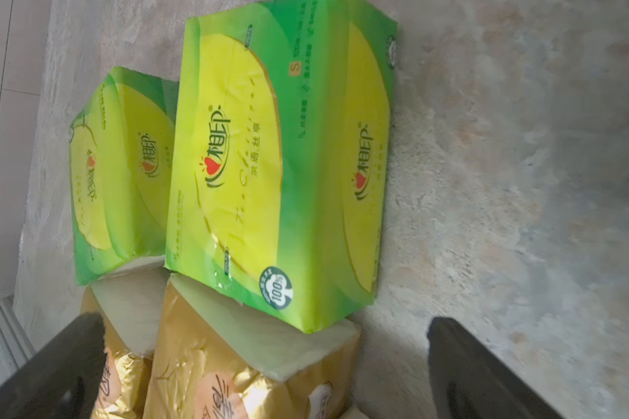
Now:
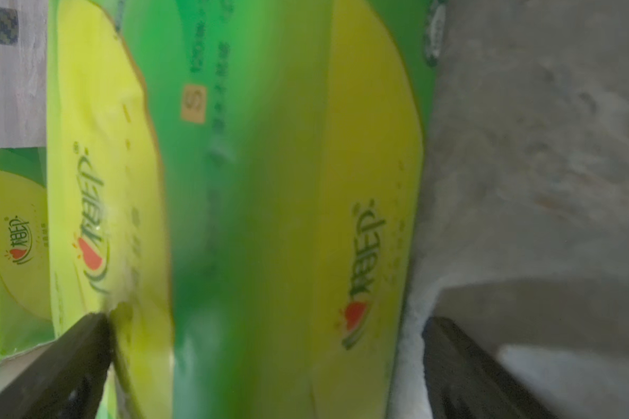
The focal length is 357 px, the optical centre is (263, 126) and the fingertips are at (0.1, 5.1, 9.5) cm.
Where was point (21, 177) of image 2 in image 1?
[152, 102]
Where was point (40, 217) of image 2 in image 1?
[165, 141]
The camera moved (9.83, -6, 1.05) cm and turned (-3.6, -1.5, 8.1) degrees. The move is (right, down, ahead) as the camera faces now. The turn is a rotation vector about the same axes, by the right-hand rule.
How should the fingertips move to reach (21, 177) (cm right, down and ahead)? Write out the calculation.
In image 1: (152, 102)
Lens distortion: small
Corrected for the turn = (152, 102) rotated by (3.6, 1.5, -8.1) degrees = (158, 95)
Parallax in x = 158 − 21 = 137 px
Pixels from centre = 158 − 263 = -105 px
Depth = (focal length × move right − pixels from centre × move ahead) ÷ parallax = (357 × 9.83 − (-105) × 1.05) ÷ 137 = (3509.31 − (-110.25)) ÷ 137 = 3619.56 ÷ 137 = 26.4 cm
Right of the camera ≈ -17.8 cm
Down from the camera ≈ 3.5 cm
From the fingertips = (right, down, depth) − fingertips = (-17.8, 3.5, 26.4) − (0.1, 5.1, 9.5) = (-17.9, -1.6, 16.9) cm
Between the fingers? no
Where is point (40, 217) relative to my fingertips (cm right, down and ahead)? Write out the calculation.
In image 1: (165, 141)
Lens distortion: small
Corrected for the turn = (165, 141) rotated by (3.6, 1.5, -8.1) degrees = (177, 131)
Parallax in x = 177 − 40 = 137 px
Pixels from centre = 177 − 263 = -86 px
Depth = (focal length × move right − pixels from centre × move ahead) ÷ parallax = (357 × 9.83 − (-86) × 1.05) ÷ 137 = (3509.31 − (-90.3)) ÷ 137 = 3599.61 ÷ 137 = 26.3 cm
Right of the camera ≈ -16.4 cm
Down from the camera ≈ 6.2 cm
From the fingertips = (right, down, depth) − fingertips = (-16.4, 6.2, 26.3) − (0.1, 5.1, 9.5) = (-16.5, 1.1, 16.8) cm
Between the fingers? no
